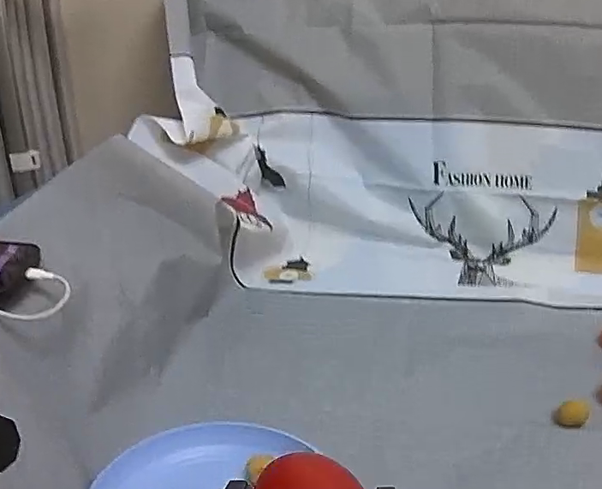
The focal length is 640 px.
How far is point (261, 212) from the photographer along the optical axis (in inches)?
32.05

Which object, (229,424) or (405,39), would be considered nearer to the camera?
(229,424)

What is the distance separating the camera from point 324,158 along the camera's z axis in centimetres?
83.5

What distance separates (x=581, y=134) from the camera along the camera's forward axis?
0.735 meters

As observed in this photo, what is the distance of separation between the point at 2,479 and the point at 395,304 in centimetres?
47.2

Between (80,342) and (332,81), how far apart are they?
0.474 meters

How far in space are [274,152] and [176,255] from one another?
25.3 cm

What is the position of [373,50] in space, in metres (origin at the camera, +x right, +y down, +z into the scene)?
(0.091, -0.250, 0.798)

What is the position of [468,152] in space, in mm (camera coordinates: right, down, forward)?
(208, -120, 784)

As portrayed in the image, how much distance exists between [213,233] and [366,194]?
238 mm

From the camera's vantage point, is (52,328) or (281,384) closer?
(52,328)

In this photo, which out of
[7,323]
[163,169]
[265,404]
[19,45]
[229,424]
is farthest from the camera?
[19,45]

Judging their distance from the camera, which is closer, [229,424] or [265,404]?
[229,424]

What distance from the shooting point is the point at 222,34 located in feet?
2.806

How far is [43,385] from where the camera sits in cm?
46.5

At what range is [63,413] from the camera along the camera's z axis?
1.552ft

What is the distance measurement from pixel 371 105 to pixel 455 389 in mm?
386

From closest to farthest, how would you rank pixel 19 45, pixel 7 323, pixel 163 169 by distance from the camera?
pixel 7 323 < pixel 163 169 < pixel 19 45

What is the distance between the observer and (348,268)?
81.7cm

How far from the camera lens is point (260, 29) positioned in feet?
2.750

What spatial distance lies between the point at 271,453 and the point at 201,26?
61.1 cm

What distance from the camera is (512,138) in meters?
0.764

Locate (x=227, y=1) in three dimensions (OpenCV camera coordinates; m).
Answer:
(-0.102, -0.343, 0.853)
